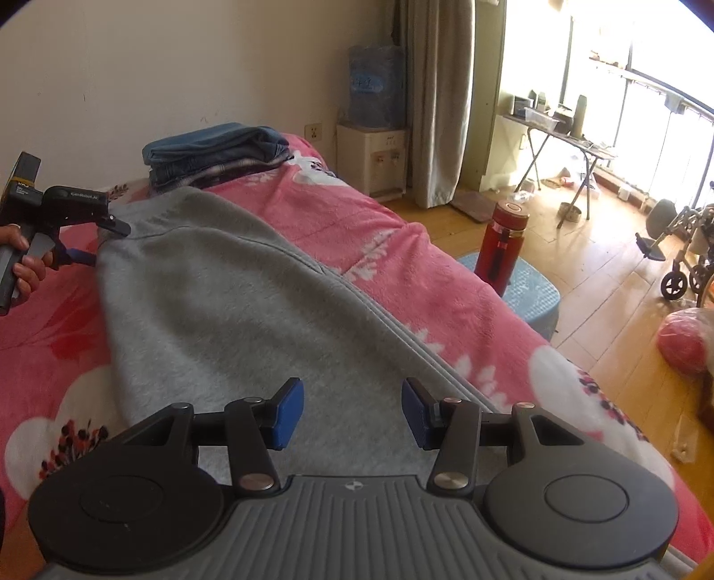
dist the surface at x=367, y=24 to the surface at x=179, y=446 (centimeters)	167.6
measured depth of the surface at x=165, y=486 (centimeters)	5.1
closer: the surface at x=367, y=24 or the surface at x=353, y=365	surface at x=353, y=365
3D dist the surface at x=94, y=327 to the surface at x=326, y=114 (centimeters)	142.1
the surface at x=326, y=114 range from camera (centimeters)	136.1
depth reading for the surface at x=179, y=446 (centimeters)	6.8
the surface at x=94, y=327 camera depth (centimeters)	28.9
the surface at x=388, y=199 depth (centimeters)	154.6
